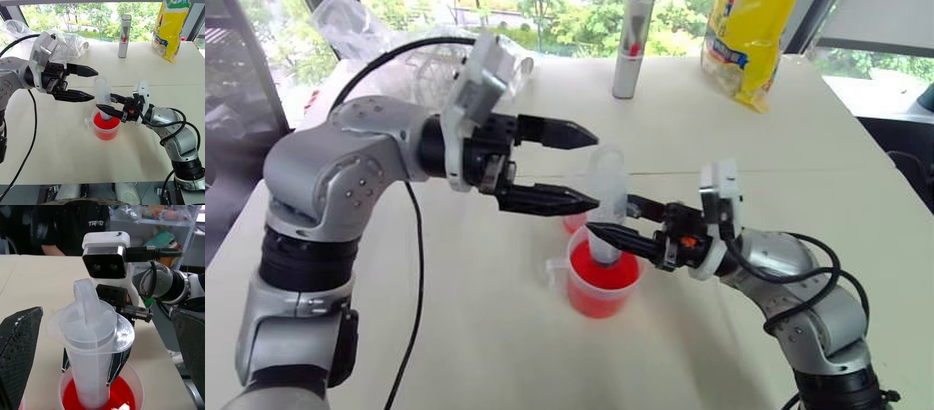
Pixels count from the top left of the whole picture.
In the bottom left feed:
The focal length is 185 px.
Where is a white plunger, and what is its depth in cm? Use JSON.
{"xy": [88, 309], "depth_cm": 12.6}
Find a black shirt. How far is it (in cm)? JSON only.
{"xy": [70, 214], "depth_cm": 94.6}
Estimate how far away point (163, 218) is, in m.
1.394
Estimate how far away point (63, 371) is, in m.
0.206
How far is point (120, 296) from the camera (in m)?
0.215
